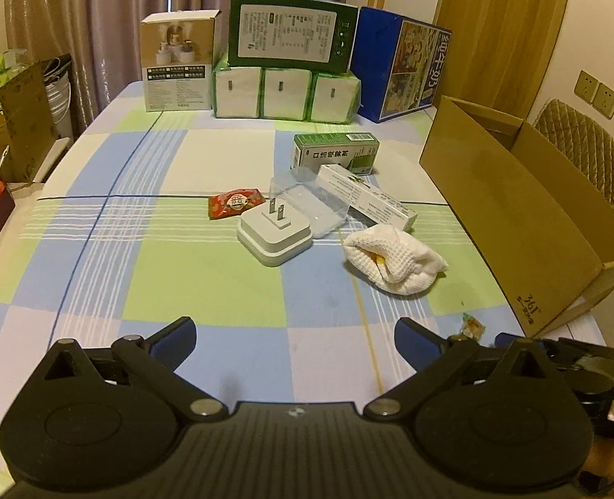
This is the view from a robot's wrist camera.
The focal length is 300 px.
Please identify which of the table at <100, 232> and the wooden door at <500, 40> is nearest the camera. the table
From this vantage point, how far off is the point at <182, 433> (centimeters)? ~5.1 centimeters
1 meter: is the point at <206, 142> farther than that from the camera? nope
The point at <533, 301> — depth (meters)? ~0.268 meters
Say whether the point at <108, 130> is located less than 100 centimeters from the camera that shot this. yep
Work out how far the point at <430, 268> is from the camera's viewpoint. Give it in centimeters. ~28.2 centimeters
